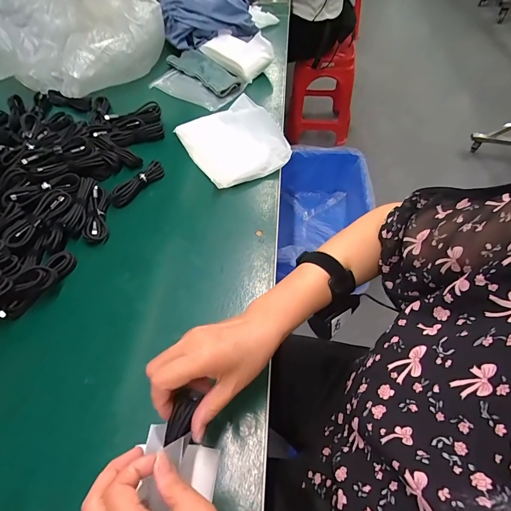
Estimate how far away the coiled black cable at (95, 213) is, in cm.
53.1
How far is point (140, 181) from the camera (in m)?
0.564
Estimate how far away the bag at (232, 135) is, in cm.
61.8
